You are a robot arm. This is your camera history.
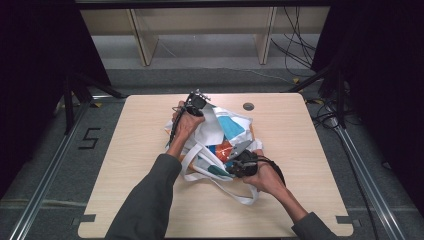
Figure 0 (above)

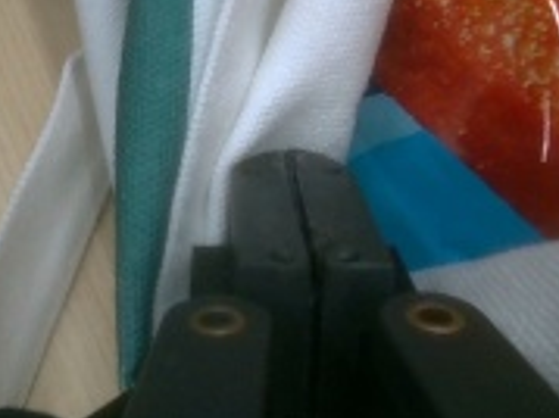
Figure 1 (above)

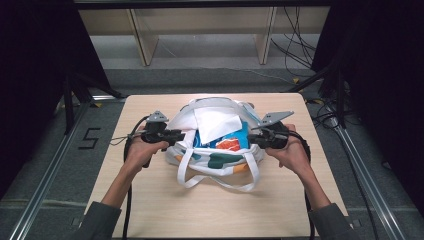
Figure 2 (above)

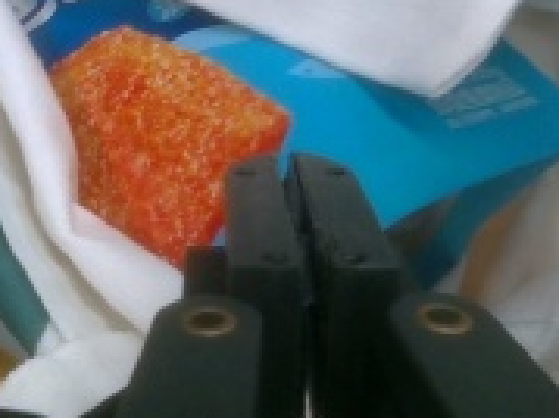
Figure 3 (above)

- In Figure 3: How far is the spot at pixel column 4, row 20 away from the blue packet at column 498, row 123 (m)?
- 0.133 m.
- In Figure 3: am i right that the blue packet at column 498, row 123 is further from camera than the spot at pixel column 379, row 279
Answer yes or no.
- Yes.
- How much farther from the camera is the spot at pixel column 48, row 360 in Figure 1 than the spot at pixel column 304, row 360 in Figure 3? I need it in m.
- 0.058 m.
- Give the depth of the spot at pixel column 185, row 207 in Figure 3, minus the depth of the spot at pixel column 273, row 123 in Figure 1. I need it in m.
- 0.057 m.
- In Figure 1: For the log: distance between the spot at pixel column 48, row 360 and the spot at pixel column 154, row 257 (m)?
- 0.054 m.
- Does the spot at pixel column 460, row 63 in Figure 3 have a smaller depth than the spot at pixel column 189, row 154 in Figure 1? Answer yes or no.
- No.
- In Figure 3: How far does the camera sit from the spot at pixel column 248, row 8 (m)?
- 0.189 m.
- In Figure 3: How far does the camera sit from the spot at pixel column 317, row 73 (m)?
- 0.180 m.
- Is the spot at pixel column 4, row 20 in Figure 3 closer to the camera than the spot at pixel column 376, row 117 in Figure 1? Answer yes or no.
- No.
